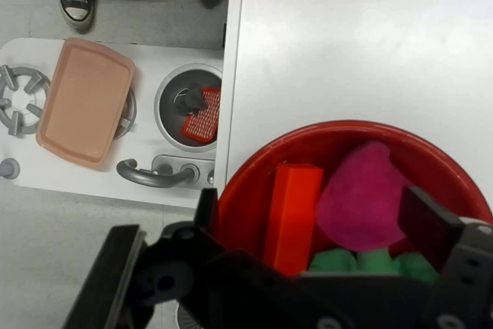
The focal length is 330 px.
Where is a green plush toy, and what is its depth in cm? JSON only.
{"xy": [375, 261], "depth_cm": 21.8}
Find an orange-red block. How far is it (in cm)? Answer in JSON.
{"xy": [294, 214], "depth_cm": 21.5}
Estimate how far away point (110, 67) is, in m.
0.623
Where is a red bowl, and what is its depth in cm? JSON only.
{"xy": [355, 125], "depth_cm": 18.9}
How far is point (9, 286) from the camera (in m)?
1.235
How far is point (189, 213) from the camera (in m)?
1.112
